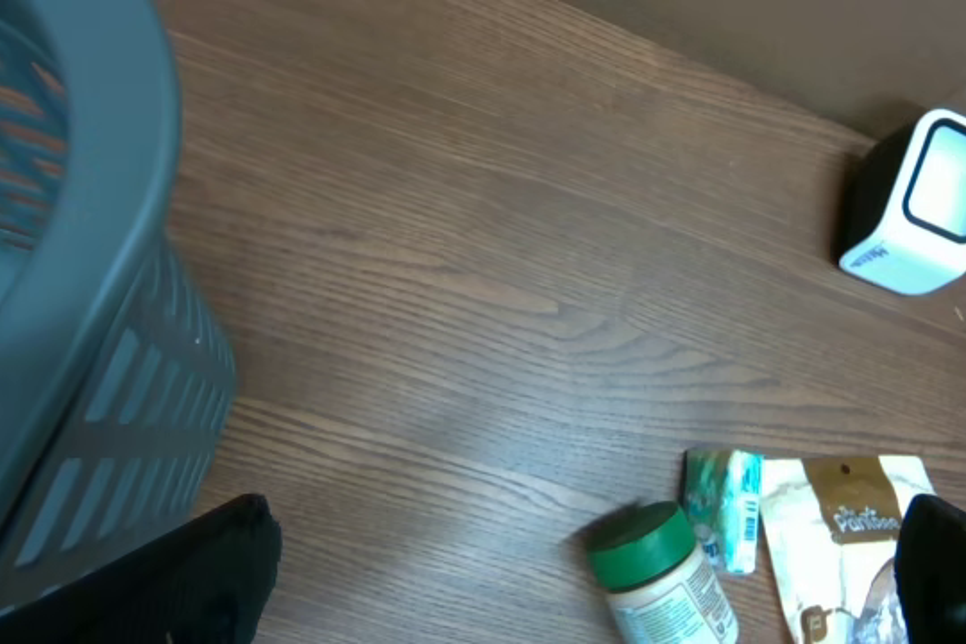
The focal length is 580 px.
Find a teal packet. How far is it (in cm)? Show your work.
Position in the image: (723, 471)
Opposite edges: (718, 567), (725, 449)
Apparent size = √((725 - 718)² + (567 - 449)²) = 118 px
Physical size ≈ 7.3 cm
Depth = focal length × physical size / apparent size = 580 × 7.3 / 118 = 35.9 cm
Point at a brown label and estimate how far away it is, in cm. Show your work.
Position in the image: (850, 482)
Opposite edges: (842, 459), (869, 540)
Apparent size = √((869 - 842)² + (540 - 459)²) = 85 px
Physical size ≈ 6.0 cm
Depth = focal length × physical size / apparent size = 580 × 6.0 / 85 = 40.9 cm
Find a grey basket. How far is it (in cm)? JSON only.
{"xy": [111, 369], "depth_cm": 17.3}
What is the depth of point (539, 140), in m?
0.45
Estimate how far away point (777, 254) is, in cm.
48.4
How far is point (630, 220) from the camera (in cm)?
45.5
